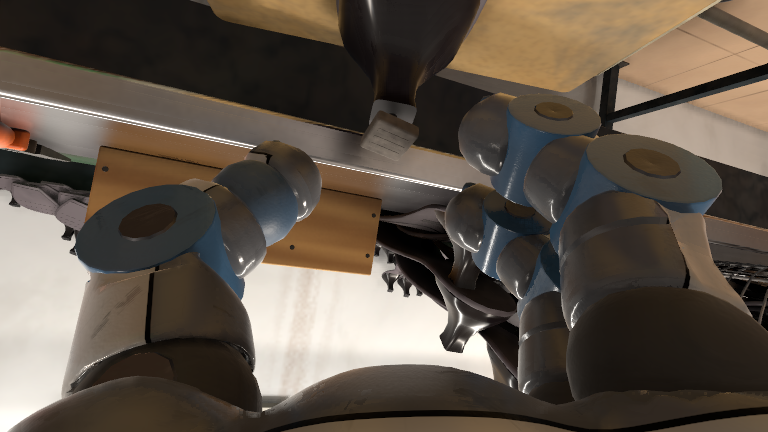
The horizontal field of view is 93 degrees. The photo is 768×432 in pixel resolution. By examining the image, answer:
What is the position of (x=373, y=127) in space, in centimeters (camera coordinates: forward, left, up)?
(11.8, 0.3, 2.8)

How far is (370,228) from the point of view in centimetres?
26.3

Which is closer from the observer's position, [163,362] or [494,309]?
[163,362]

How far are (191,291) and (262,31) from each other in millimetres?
290

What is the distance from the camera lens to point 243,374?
61mm

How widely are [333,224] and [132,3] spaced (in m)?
0.220

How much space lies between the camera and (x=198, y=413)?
1.72 inches

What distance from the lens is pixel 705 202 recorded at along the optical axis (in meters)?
0.062

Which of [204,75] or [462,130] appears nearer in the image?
[462,130]

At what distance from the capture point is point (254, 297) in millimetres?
1044

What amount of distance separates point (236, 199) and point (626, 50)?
0.541 feet

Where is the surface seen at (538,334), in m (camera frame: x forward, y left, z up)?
(0.082, -0.034, -0.026)

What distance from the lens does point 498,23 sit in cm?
14.8

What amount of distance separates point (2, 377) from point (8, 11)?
3.413ft

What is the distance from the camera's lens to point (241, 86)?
11.45 inches

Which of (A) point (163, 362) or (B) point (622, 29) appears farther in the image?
(B) point (622, 29)

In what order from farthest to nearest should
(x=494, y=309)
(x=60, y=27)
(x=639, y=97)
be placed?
(x=639, y=97), (x=60, y=27), (x=494, y=309)

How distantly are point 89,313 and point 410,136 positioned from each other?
3.63 inches

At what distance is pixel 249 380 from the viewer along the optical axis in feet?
0.203

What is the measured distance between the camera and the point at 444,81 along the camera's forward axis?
13.60 inches

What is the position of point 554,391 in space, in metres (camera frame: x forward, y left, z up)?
(0.071, -0.033, -0.034)

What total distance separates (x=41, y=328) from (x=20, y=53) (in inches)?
43.02

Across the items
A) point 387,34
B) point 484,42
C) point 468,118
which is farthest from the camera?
point 484,42
